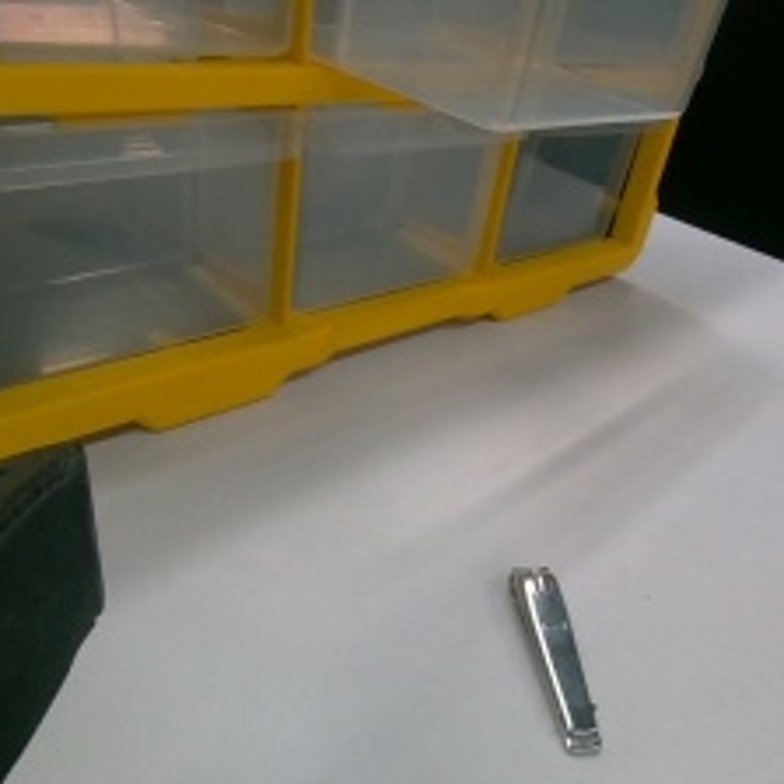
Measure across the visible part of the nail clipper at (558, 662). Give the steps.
Actual size ≈ 5.6 cm
Endpoints: (527, 568), (589, 754)
Size in the image = √((589 - 527)² + (754 - 568)²) = 196 px
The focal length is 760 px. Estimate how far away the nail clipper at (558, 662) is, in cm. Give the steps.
Depth = focal length × actual size / size in the image = 760 × 5.6 / 196 = 21.7 cm
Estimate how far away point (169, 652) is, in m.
0.200
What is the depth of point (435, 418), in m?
0.309
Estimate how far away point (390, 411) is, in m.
0.309
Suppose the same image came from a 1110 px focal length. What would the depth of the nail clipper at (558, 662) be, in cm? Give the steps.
Depth = focal length × actual size / size in the image = 1110 × 5.6 / 196 = 31.7 cm
